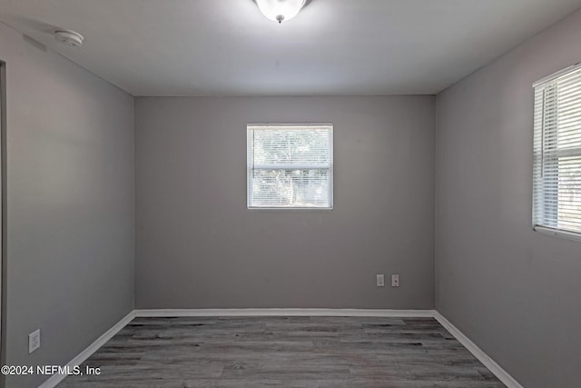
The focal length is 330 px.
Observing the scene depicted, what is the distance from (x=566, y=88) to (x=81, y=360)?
400cm

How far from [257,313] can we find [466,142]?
108 inches

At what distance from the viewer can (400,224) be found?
3635 millimetres

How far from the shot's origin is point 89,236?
2.86 meters

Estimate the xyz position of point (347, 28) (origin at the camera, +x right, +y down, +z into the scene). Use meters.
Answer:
(0.36, -1.03, 2.06)

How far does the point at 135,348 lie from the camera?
295cm

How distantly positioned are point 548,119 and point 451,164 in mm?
1205

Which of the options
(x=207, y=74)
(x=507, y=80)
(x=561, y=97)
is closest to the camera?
(x=561, y=97)

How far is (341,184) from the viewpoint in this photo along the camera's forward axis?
364 cm

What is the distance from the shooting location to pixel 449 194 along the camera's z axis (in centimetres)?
333

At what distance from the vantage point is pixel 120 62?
104 inches

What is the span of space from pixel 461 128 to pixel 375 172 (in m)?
0.94

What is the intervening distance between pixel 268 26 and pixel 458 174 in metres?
2.24

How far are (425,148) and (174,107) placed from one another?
9.18 ft

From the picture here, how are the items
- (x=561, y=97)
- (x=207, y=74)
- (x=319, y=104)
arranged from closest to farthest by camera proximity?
(x=561, y=97) → (x=207, y=74) → (x=319, y=104)

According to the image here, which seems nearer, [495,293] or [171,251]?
[495,293]

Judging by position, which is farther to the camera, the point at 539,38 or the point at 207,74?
the point at 207,74

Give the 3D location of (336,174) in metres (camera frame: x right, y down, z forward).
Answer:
(0.51, -0.22, 3.64)

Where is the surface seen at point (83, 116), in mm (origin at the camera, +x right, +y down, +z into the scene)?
(-1756, -653, 2787)

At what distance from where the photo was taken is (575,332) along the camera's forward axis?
6.09 ft

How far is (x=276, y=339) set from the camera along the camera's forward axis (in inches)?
122

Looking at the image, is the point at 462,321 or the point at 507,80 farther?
the point at 462,321

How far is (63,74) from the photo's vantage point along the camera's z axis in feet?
8.28
